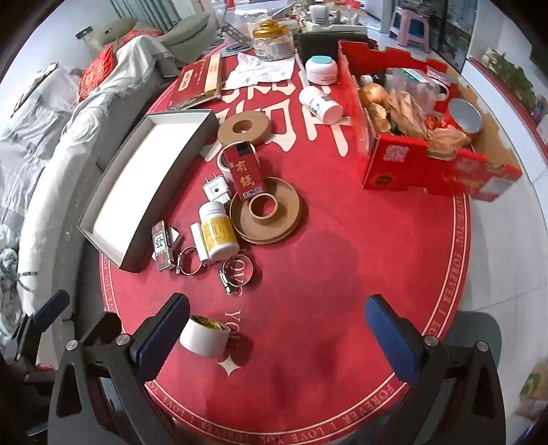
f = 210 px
Query: The red packet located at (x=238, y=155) narrower than 80 mm?
Result: yes
Query: Is the yellow label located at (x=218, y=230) too wide for the robot's fingers, which open to 20 mm?
Result: yes
